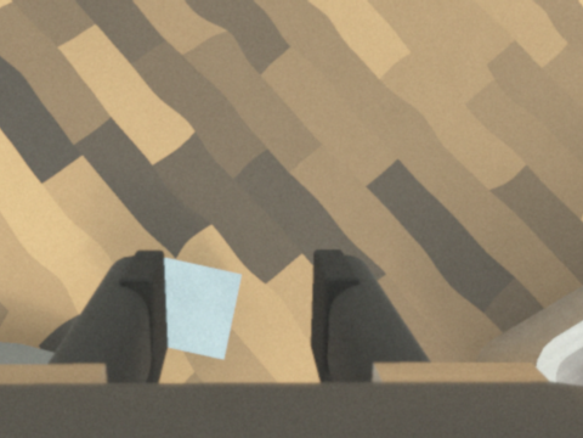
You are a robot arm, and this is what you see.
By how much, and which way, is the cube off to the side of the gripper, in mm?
left: 13

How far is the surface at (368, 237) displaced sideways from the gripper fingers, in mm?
right: 53

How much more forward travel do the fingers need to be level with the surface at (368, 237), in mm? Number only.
90

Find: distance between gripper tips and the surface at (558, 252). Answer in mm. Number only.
163

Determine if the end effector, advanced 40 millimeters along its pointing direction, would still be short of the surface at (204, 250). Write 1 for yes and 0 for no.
1

